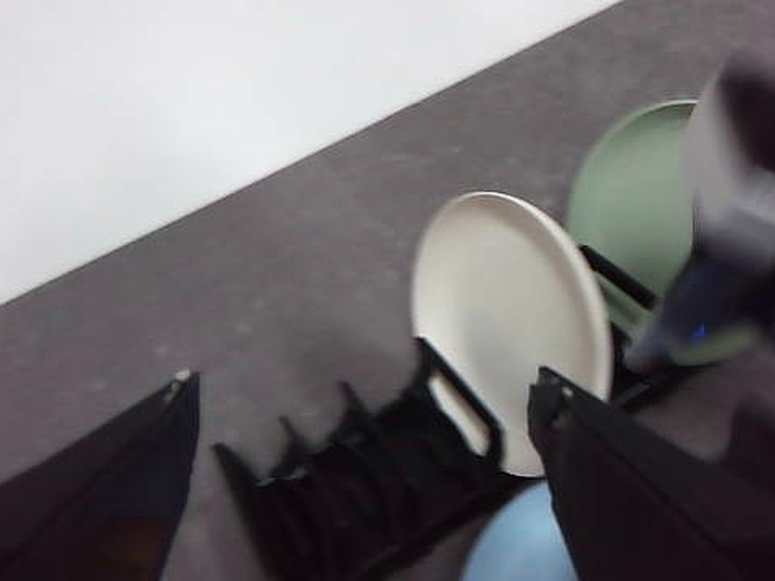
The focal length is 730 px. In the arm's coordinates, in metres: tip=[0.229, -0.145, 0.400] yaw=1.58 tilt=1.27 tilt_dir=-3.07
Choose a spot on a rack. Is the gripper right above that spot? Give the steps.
Rack: pixel (356, 505)
Going straight down, the gripper lands: below the picture
Error right in the picture ~ -0.085 m
Error up in the picture ~ 0.221 m
Picture right, in the arm's axes = (cos(yaw), sin(yaw)) = (cos(1.58), sin(1.58)) = (-0.009, 1.000)
Picture up, in the arm's axes = (-sin(yaw), cos(yaw)) = (-1.000, -0.009)
Move = error right * picture right + error up * picture up = -0.085 * (-0.009, 1.000) + 0.221 * (-1.000, -0.009) = (-0.220, -0.087) m
Target = tip + move = (0.229, -0.145) + (-0.220, -0.087) = (0.009, -0.232) m
Distance to move = sqrt((-0.220)**2 + (-0.087)**2) = 0.237 m
Lined up (within 0.02 m)? 0.237 >= 0.02, so no
